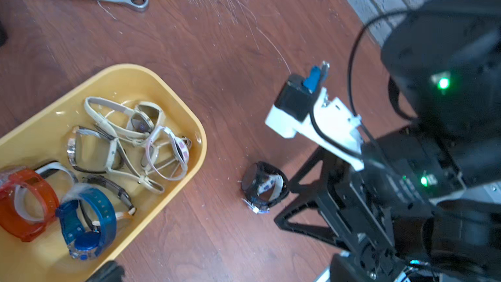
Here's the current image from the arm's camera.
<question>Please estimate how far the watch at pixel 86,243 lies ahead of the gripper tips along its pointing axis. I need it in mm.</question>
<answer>113 millimeters</answer>
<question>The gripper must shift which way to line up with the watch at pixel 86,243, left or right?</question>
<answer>left</answer>
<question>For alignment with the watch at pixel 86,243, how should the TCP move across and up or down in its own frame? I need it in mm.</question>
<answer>left: 165 millimeters, down: 128 millimeters</answer>
